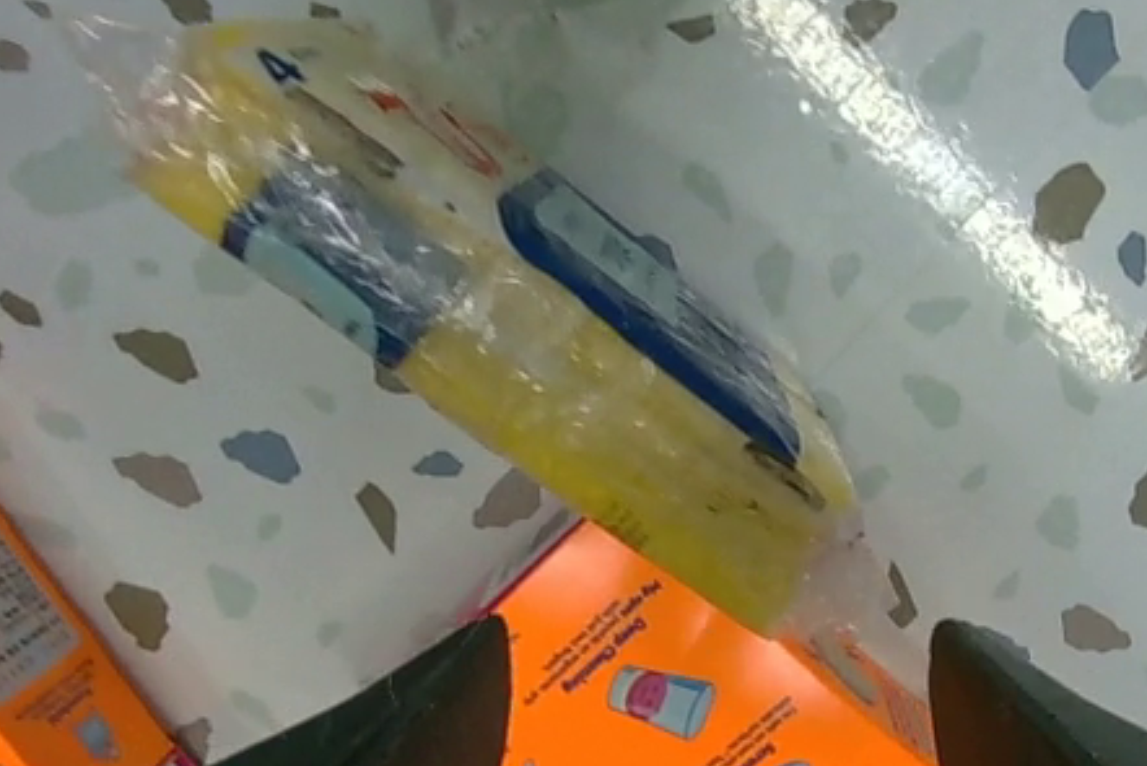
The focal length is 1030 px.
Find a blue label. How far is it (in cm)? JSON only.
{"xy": [629, 284], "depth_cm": 17.4}
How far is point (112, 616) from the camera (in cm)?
25.9
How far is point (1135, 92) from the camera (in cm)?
22.1
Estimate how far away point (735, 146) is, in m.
0.223
